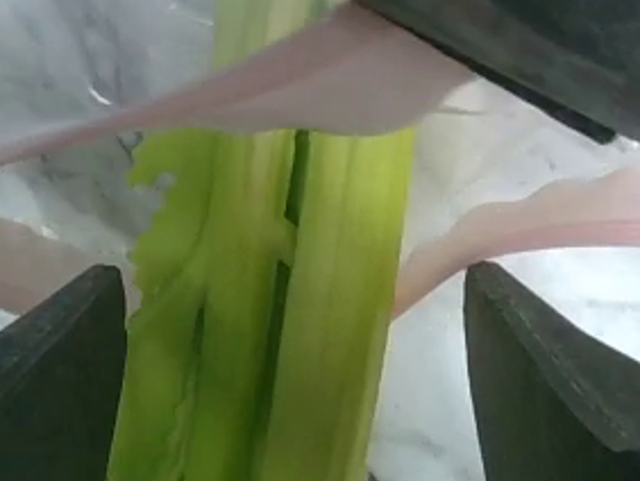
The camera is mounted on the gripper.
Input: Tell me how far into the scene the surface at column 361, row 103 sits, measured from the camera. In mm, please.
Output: 81 mm
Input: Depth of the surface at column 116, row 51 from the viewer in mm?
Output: 201 mm
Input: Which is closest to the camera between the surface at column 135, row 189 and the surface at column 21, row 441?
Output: the surface at column 21, row 441
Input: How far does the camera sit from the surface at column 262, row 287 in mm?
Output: 145 mm
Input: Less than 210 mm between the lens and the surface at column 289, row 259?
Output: yes
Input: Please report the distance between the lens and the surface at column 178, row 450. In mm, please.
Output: 153 mm
